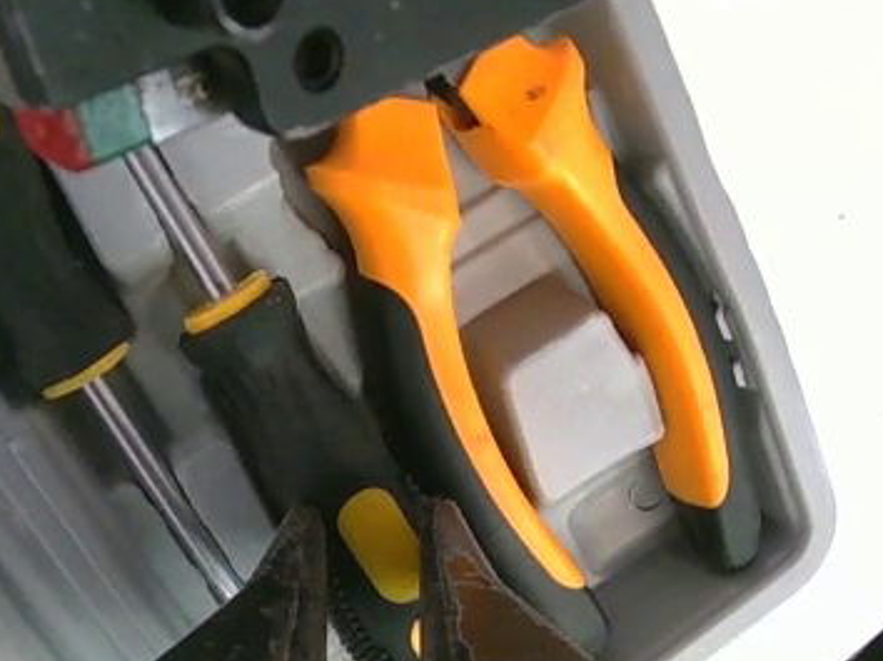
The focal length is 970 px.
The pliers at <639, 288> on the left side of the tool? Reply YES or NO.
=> NO
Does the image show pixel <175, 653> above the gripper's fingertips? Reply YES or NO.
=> NO.
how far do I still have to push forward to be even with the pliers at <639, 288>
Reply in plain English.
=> 3.2 centimeters in the pointing direction.
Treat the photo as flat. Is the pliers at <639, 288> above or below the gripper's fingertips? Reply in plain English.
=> In the photo, the pliers at <639, 288> is above the gripper's fingertips.
